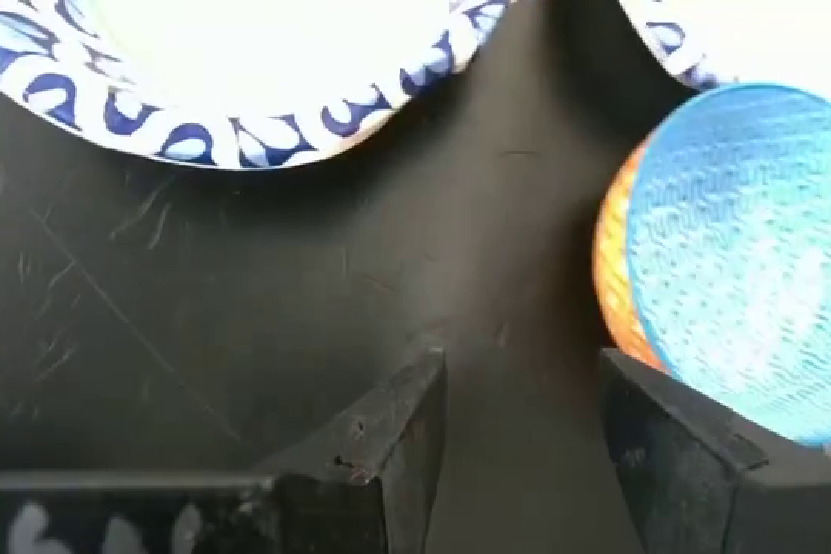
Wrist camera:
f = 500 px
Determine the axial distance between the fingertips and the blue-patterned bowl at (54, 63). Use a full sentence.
The approach depth from the fingertips to the blue-patterned bowl at (54, 63) is about 53 millimetres.

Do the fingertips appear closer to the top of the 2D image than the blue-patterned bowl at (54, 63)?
No.

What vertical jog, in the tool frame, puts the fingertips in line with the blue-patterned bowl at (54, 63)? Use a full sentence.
In the tool frame, the up-or-down offset from the tool line to the blue-patterned bowl at (54, 63) is 66 millimetres up.

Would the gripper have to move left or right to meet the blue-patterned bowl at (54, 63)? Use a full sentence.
Compared with the jaws, the blue-patterned bowl at (54, 63) is off to the left.

